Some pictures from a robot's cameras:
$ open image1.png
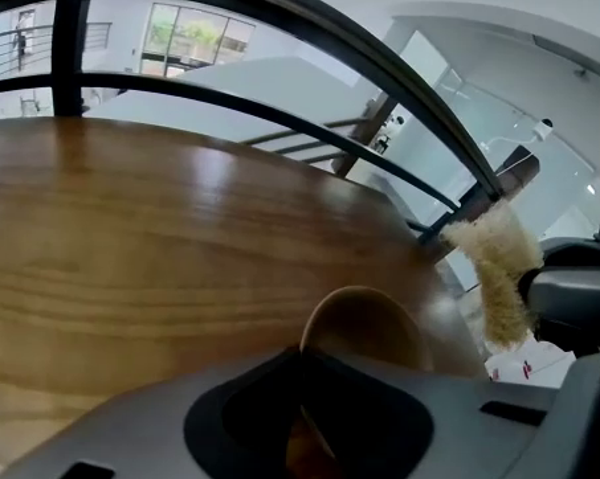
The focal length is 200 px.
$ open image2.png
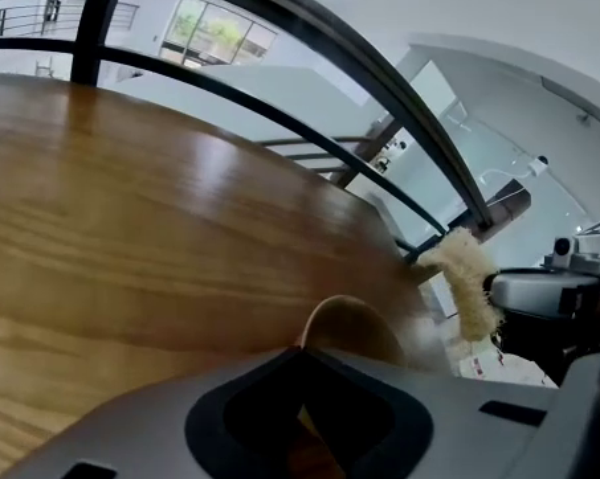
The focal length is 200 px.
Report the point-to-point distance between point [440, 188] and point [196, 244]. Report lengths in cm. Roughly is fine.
393 centimeters.
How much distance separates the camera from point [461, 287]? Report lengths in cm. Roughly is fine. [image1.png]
249 centimeters.
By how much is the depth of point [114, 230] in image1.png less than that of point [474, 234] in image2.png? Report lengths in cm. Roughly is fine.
78 centimeters.
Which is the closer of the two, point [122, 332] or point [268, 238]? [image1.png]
Point [122, 332].
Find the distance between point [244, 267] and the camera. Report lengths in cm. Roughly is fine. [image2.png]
18 centimeters.
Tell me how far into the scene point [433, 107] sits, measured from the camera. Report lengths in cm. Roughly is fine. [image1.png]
42 centimeters.
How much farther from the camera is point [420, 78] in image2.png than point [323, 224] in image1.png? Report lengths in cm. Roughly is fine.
214 centimeters.
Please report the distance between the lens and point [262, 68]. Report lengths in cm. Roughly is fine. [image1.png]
137 centimeters.
